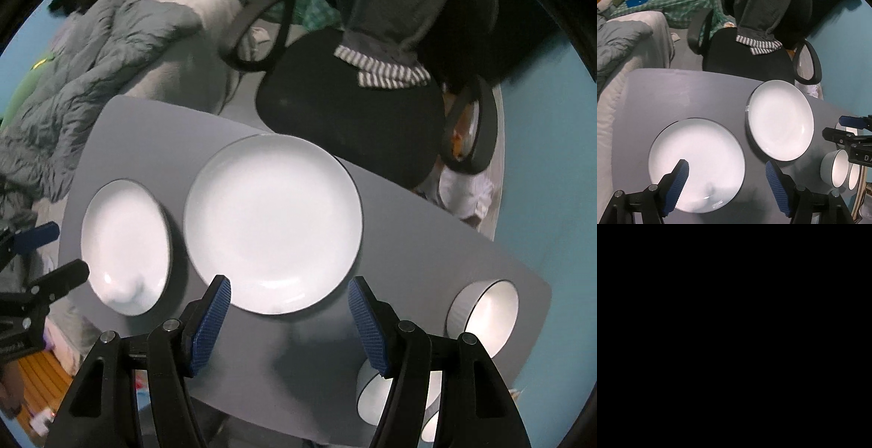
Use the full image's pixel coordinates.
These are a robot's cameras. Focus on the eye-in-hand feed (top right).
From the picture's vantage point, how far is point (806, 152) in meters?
0.291

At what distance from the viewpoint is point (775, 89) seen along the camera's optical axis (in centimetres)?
27.9

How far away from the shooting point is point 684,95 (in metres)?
0.254

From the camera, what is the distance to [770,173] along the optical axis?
0.319 ft

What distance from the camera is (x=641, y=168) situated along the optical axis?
193mm

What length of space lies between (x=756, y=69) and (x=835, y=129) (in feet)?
1.641

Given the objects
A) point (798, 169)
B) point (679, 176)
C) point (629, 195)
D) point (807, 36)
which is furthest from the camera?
point (807, 36)

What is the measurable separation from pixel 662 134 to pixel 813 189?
40.1 centimetres

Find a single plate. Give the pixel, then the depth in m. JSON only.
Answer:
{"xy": [696, 165], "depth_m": 0.222}

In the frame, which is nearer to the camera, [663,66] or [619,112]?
[619,112]

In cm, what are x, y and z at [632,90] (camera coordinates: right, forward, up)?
(-22.5, 22.4, 5.6)

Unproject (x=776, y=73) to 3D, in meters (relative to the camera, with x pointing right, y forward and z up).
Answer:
(0.204, 0.605, 0.193)

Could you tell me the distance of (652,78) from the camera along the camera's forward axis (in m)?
0.244

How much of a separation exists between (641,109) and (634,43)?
52.7 centimetres

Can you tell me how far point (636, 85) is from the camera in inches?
9.05

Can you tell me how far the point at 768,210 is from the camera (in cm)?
23.1

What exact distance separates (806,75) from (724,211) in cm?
105.5

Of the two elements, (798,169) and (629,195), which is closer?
(629,195)
